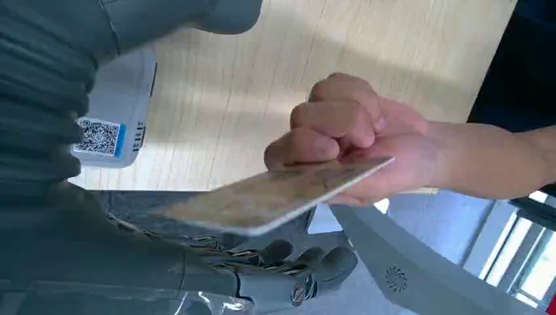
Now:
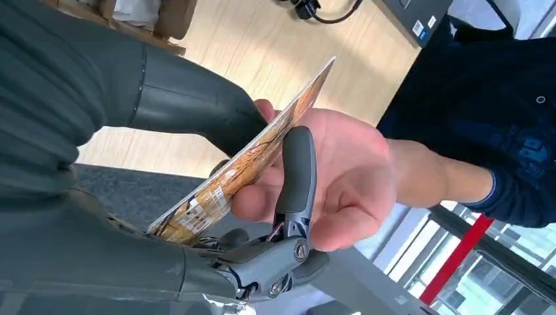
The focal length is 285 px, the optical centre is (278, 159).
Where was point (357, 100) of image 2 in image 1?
[447, 77]
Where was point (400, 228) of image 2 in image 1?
[484, 230]
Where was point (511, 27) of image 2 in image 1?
out of view
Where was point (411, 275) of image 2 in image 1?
[509, 285]
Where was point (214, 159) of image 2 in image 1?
hidden
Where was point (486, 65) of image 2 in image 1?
out of view
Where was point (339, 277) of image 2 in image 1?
[437, 296]
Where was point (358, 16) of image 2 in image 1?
out of view
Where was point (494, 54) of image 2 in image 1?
out of view
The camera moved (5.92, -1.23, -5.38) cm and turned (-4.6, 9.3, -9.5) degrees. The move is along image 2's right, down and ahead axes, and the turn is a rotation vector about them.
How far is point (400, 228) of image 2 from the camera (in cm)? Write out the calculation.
In image 1: (484, 230)
Lens distortion: small
Without the rotation = (484, 230) rotated by (4.6, -9.3, 9.5) degrees = (407, 227)
Disparity in x = 407 - 400 = 7 px, too small to triangulate
Depth by eye ≈ 304.6 cm
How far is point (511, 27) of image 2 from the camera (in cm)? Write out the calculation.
In image 1: out of view, so can't triangulate
Depth by eye ≈ 69.1 cm
